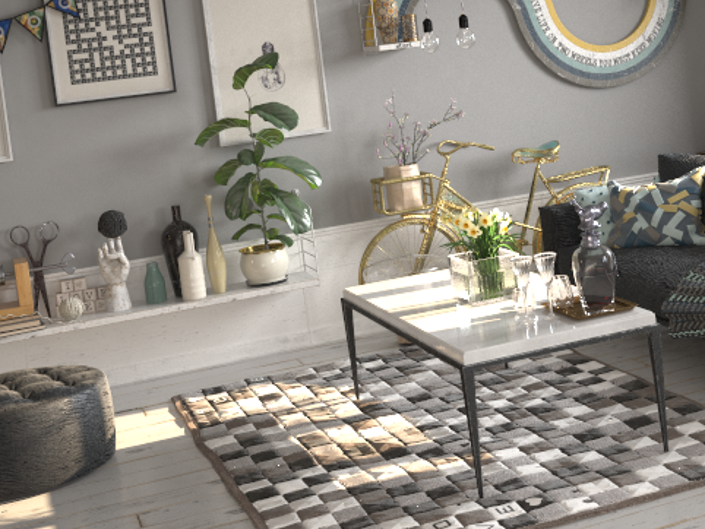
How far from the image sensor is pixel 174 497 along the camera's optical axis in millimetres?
4866

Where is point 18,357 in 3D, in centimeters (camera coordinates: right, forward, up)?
(-158, 653, -43)

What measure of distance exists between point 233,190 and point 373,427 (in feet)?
5.56

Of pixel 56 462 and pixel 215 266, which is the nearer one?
pixel 56 462

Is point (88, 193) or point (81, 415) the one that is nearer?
point (81, 415)

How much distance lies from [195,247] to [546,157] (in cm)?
189

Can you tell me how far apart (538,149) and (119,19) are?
227 cm

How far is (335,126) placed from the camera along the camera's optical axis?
22.4 feet

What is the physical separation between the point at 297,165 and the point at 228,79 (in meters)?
0.57

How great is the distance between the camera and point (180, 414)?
5.91 m

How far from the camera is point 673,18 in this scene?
7.24 m

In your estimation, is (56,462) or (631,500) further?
(56,462)

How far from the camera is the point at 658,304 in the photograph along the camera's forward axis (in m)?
5.47

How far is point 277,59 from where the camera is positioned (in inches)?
247

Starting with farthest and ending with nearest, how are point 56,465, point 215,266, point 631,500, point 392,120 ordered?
point 392,120, point 215,266, point 56,465, point 631,500

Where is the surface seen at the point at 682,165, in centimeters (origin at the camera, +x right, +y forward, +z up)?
(164, 633, 48)

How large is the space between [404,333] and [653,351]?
917mm

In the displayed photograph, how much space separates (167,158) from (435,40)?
7.02 ft

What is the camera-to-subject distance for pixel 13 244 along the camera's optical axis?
645 cm

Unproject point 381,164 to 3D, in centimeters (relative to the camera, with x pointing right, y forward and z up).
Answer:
(15, 691, 53)

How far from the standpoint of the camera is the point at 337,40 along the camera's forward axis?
675 centimetres

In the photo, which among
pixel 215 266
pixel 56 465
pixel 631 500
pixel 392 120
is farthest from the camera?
pixel 392 120

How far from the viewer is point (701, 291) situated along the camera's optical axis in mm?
5170
